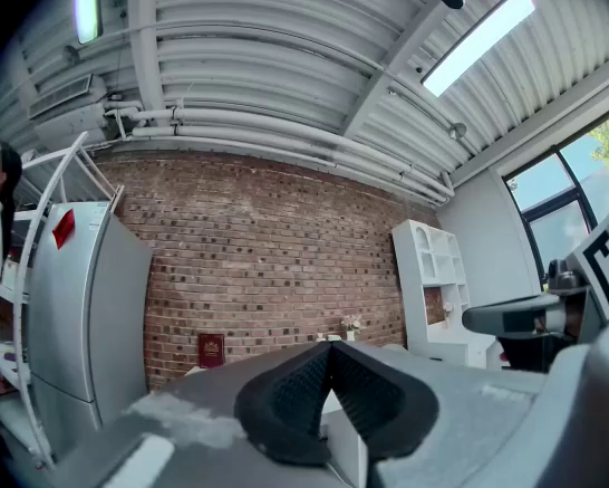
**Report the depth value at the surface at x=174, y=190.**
1.2 m from the camera.

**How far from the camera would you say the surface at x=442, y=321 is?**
Depth: 1.4 m.

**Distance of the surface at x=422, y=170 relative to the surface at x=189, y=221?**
Looks like 2.7 m.

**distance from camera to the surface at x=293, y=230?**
I'd say 1.4 m.

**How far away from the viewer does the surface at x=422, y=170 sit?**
The surface at x=422, y=170 sits about 1.9 m away.

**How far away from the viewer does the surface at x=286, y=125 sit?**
Around 1.2 m.

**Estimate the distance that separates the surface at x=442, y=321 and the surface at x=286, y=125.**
approx 2.5 m

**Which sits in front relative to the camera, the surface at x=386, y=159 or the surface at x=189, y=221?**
The surface at x=189, y=221 is nearer the lens.

